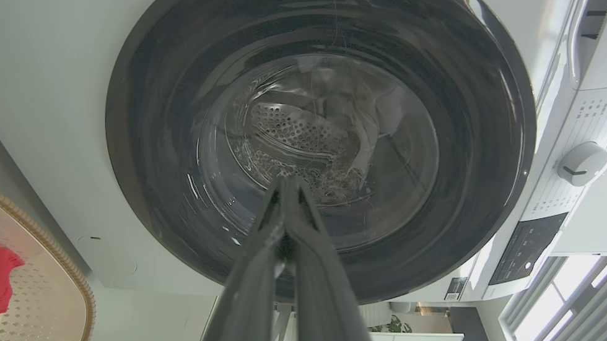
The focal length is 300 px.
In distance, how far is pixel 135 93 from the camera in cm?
32.9

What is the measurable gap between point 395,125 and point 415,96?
0.170 ft

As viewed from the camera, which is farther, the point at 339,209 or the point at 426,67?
the point at 339,209

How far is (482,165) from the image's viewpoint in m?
0.35

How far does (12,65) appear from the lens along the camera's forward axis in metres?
0.35

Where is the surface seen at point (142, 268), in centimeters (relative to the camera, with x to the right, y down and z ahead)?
(-31.1, 19.2, 56.4)

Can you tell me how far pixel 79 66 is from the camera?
0.35 meters

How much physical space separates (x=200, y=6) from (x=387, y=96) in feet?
0.71

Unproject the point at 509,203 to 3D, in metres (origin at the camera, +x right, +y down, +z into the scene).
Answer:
(0.242, 0.039, 0.369)

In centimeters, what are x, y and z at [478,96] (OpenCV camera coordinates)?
(17.6, -7.4, 31.7)

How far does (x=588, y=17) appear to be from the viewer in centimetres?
30.7

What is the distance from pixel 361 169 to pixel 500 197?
16.7 cm

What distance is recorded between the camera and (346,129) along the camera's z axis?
0.41m

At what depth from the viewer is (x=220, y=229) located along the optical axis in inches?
17.73

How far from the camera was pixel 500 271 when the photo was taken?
0.56m

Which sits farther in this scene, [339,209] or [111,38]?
[339,209]

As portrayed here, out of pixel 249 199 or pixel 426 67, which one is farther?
pixel 249 199

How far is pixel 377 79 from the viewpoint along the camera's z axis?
0.34m

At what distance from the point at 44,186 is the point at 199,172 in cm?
28.8

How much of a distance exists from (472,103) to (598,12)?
0.493 feet

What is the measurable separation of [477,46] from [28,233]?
1.777 feet
